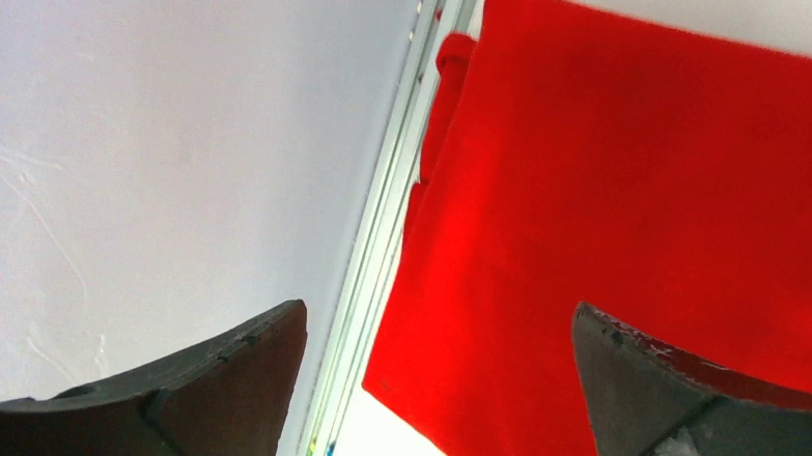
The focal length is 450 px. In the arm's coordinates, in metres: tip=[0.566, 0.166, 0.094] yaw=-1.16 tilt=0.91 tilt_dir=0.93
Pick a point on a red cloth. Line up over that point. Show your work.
Red cloth: at (651, 189)
Where the gripper would land: (524, 277)
Error right in the image ≈ 0.055 m
Error up in the image ≈ 0.041 m
Image right, in the arm's axes = (cos(yaw), sin(yaw)) = (cos(-1.16), sin(-1.16)) = (0.399, -0.917)
Image up, in the arm's axes = (-sin(yaw), cos(yaw)) = (0.917, 0.399)
Move = error right * image right + error up * image up = 0.055 * (0.399, -0.917) + 0.041 * (0.917, 0.399) = (0.060, -0.034) m
Goal = tip + move = (0.566, 0.166) + (0.060, -0.034) = (0.626, 0.132) m
Distance to move = sqrt(0.060^2 + (-0.034)^2) = 0.069 m
Lined up before moving (within 0.02 m)? 0.069 >= 0.02, so no
